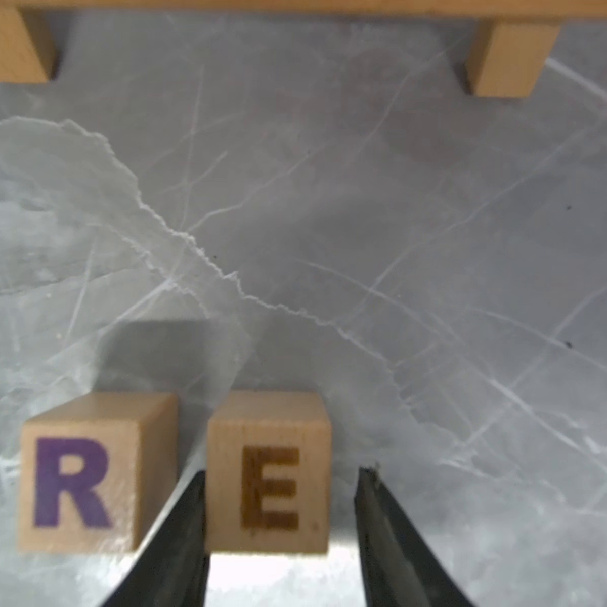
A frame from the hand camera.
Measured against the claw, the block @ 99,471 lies left.
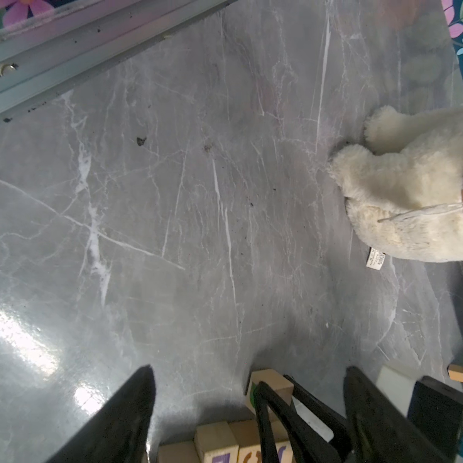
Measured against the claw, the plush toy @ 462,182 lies right.
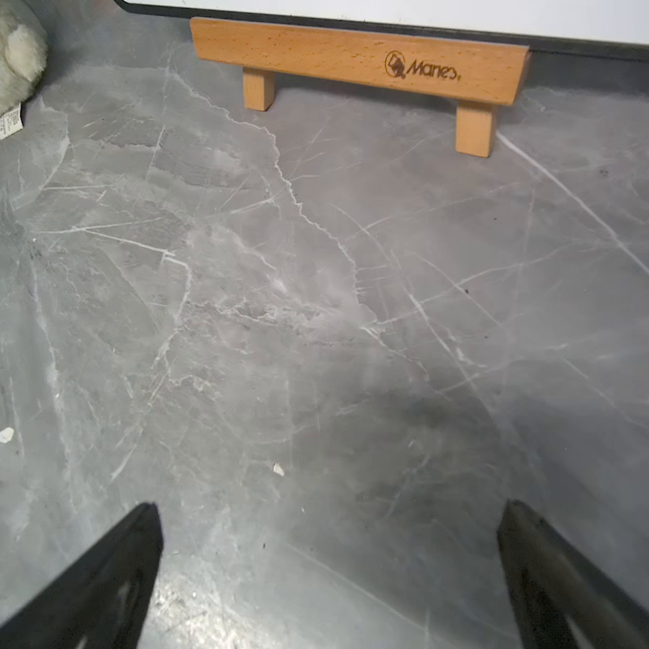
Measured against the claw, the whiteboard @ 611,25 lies right.
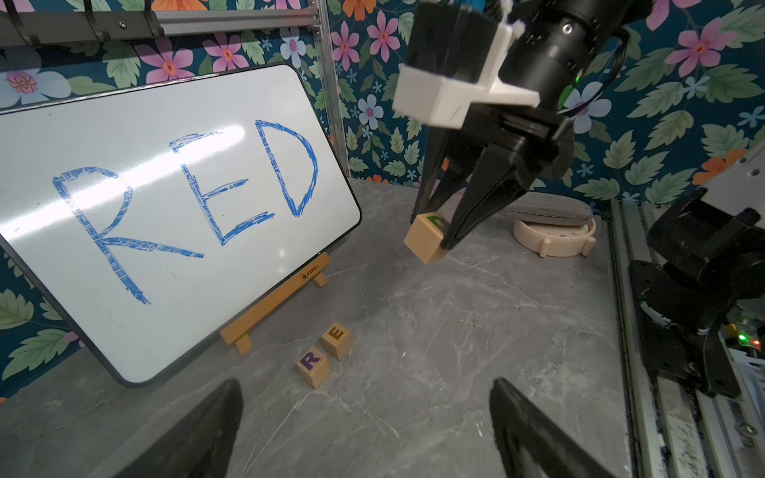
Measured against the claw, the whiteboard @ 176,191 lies left.
